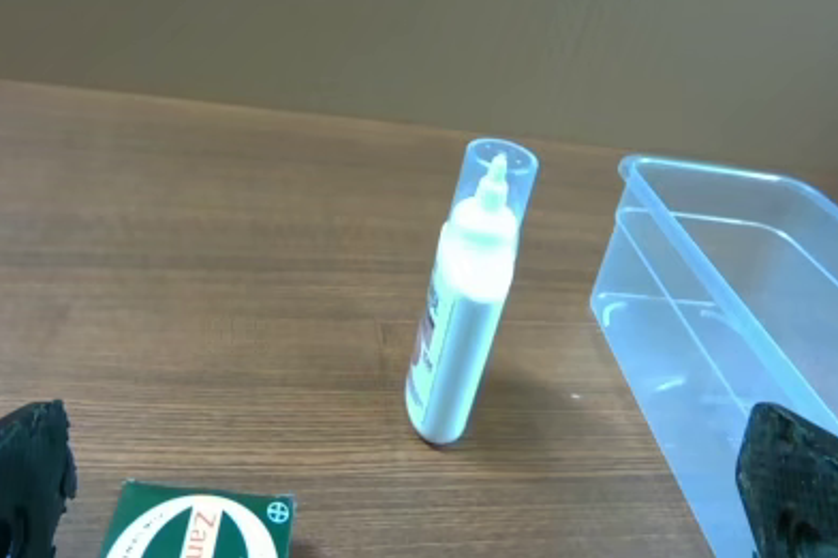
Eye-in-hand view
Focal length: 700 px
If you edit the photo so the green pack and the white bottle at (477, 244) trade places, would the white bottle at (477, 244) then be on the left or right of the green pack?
left
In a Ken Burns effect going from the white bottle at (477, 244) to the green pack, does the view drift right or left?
left
